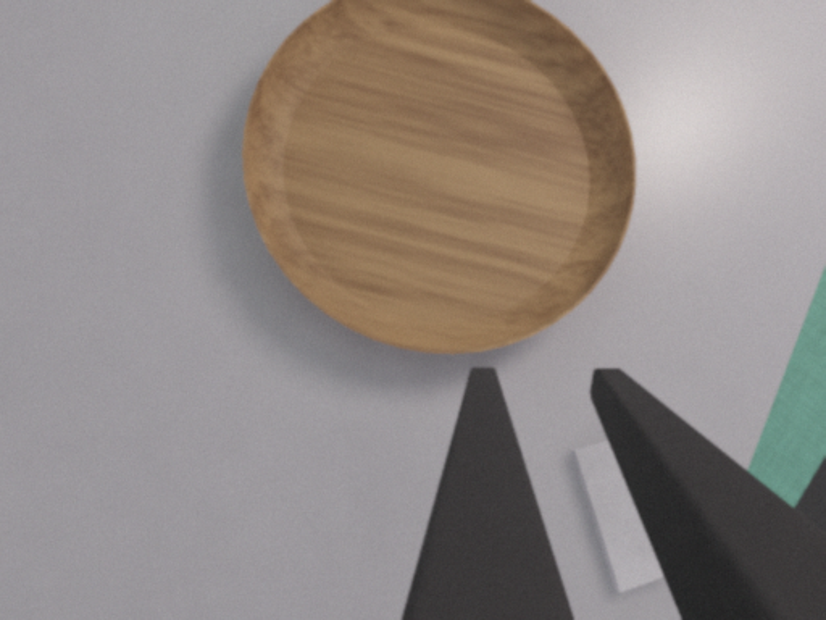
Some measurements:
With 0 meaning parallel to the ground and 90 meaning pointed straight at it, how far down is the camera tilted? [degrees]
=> 79
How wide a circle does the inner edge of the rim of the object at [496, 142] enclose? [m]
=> 0.175
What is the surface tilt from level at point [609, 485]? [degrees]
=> 0
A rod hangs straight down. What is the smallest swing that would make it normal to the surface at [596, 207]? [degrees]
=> 33
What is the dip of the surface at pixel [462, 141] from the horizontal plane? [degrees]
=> 0
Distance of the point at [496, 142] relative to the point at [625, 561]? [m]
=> 0.201
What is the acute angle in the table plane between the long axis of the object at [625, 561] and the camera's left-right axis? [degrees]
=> 73
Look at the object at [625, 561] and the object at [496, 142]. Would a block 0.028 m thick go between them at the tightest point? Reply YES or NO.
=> YES
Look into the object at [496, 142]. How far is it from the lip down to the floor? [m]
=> 0.017
